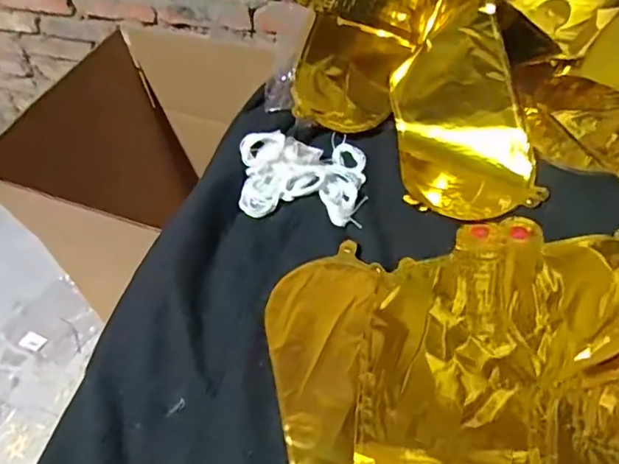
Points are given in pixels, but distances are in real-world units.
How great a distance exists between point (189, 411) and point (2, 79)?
1447mm

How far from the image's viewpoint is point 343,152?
59.3 centimetres

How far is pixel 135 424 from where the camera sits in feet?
1.428

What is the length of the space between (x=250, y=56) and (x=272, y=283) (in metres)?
0.815

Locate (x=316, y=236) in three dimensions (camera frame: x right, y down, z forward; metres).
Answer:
(0.007, 0.004, 0.531)

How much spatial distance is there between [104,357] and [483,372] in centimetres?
30.5

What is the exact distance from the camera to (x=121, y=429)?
433 millimetres

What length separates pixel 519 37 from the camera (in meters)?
0.621

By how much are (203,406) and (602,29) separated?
0.555 metres

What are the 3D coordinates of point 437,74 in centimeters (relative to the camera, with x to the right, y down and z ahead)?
(13.3, -16.4, 58.9)

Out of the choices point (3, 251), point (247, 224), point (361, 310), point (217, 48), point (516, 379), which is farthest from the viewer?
point (3, 251)

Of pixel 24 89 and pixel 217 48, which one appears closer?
pixel 217 48

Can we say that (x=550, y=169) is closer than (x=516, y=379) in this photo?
No

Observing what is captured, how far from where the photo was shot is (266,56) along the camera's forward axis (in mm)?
1178

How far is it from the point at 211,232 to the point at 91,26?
38.62 inches

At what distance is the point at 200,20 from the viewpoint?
117.0 cm

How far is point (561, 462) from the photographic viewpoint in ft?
1.255

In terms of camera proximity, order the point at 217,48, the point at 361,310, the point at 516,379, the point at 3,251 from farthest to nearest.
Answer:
the point at 3,251 > the point at 217,48 > the point at 361,310 > the point at 516,379

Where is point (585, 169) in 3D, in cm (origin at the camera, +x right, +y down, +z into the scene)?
(26.5, -6.1, 54.3)

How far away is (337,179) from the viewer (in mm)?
561

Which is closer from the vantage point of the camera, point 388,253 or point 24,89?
point 388,253

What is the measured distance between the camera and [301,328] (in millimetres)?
471

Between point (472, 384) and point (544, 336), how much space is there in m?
0.071
